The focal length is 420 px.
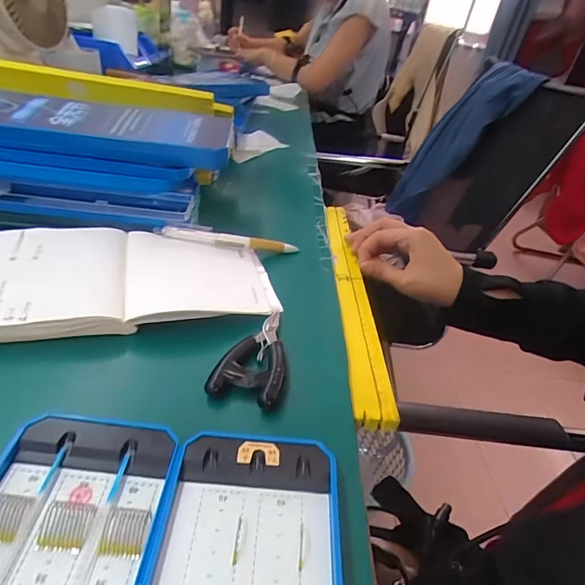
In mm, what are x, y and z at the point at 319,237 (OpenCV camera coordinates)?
(31, -64, 487)

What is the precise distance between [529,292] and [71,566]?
1.339 feet

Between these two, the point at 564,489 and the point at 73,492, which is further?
the point at 564,489

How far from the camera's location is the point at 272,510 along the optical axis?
22.1 centimetres

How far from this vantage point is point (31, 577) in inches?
7.22

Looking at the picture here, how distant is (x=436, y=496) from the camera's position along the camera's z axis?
0.66 metres

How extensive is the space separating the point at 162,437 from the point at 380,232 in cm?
29.8

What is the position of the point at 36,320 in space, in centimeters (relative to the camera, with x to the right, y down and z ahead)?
(-18.3, 2.0, 29.9)

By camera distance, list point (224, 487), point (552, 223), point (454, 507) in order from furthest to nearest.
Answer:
point (552, 223) → point (454, 507) → point (224, 487)

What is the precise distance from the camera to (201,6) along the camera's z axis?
7.130 feet

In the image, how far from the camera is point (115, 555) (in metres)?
0.20

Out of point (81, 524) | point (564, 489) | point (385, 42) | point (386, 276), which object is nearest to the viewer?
point (81, 524)

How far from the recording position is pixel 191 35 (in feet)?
5.64

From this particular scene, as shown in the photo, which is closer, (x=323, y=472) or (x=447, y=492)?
(x=323, y=472)

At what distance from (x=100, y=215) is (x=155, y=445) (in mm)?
262

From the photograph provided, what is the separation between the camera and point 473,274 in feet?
1.33

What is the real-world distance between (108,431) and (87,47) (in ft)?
3.74

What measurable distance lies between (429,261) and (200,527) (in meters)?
0.31

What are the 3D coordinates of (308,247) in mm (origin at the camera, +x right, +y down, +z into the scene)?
(18, -50, 467)

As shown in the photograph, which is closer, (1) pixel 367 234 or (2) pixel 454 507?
(1) pixel 367 234

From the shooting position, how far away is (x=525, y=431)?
45.4cm

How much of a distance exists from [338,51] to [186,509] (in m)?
1.52

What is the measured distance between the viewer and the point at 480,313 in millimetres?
407
